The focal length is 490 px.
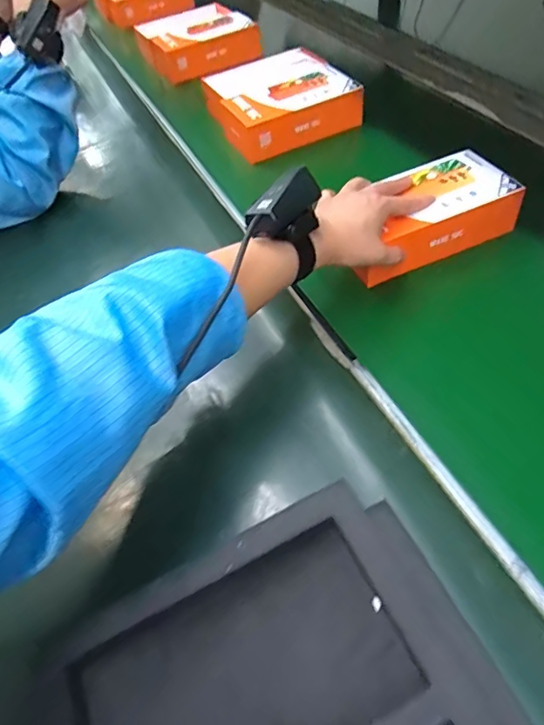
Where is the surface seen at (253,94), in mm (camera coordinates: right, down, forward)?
(-28, -399, 730)

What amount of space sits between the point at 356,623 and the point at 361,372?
227mm

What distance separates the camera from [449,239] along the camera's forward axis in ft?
1.746

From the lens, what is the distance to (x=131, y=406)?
28.5 centimetres

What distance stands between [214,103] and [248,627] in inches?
28.31

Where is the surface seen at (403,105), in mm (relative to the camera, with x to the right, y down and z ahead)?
(342, -671, 1277)

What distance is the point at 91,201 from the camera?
2.272 feet

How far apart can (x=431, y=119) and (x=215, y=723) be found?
4.294 feet

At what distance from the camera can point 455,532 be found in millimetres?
360

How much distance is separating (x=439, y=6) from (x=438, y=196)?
58.88 inches

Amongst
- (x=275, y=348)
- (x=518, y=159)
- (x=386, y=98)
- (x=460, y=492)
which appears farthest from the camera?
(x=386, y=98)

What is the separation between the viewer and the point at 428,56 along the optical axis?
2.904 ft

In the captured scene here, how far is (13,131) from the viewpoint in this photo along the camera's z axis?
2.043 feet

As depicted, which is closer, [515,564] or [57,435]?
[57,435]

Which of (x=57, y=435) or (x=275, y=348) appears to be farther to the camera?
(x=275, y=348)

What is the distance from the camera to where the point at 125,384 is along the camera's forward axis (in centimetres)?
28.6

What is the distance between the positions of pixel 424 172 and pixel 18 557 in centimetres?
53.9

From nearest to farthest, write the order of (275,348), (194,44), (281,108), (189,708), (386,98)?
(189,708)
(275,348)
(281,108)
(194,44)
(386,98)

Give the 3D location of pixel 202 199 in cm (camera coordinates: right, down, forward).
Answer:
(-9.8, -23.0, 69.1)

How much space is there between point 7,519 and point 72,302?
5.46 inches

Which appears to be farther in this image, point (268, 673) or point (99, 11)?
point (99, 11)

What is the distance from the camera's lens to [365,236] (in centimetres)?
45.3

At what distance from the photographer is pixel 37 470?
0.238 meters
